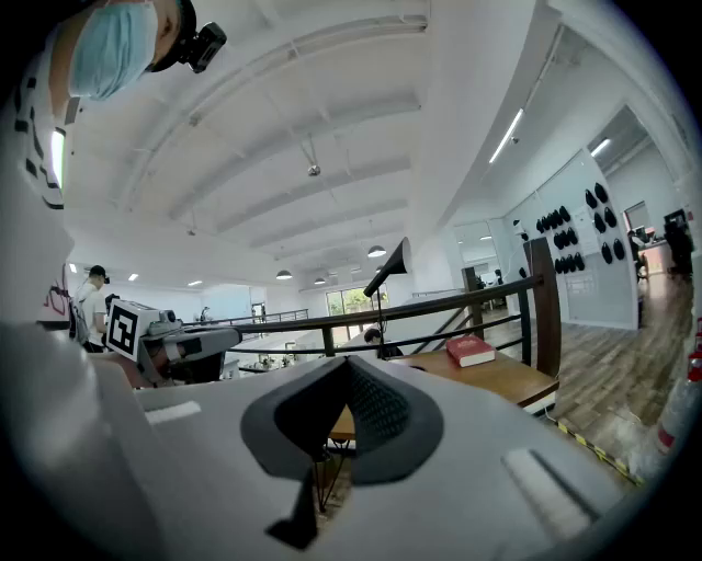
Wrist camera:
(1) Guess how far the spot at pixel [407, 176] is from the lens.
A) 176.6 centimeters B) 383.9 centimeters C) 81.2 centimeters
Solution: B
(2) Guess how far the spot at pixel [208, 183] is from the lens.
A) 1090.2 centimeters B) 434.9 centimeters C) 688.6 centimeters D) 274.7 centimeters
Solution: D
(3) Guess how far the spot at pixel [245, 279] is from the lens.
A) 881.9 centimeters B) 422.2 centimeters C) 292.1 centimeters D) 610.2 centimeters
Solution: D
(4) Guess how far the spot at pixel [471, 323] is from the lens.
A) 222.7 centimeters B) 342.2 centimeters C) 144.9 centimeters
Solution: A
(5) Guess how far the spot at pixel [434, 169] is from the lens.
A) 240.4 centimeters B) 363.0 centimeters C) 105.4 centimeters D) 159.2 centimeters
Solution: A
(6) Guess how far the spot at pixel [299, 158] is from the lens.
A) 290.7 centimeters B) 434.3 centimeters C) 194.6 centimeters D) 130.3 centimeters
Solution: A
